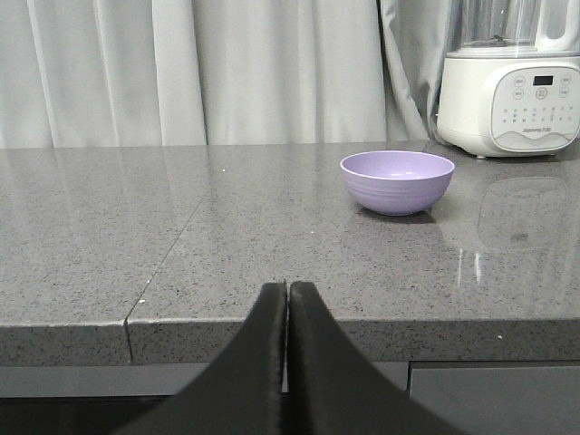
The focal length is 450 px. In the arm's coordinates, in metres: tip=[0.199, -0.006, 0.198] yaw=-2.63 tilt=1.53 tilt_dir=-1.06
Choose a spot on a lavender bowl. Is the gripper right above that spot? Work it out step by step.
Lavender bowl: pixel (393, 183)
Where the gripper would land: below the image
Gap right in the image ≈ 0.122 m
Gap up in the image ≈ 0.362 m
Image right, in the arm's axes = (cos(yaw), sin(yaw)) = (cos(-2.63), sin(-2.63)) = (-0.872, -0.490)
Image up, in the arm's axes = (-sin(yaw), cos(yaw)) = (0.490, -0.872)
Move = gap right × image right + gap up × image up = 0.122 × (-0.872, -0.490) + 0.362 × (0.490, -0.872) = (0.071, -0.375) m
Target = tip + move = (0.199, -0.006) + (0.071, -0.375) = (0.270, -0.381) m
Length of the move = √(0.071² + (-0.375)²) = 0.382 m
Lined up (within 0.02 m)? 0.382 ≥ 0.02, so no
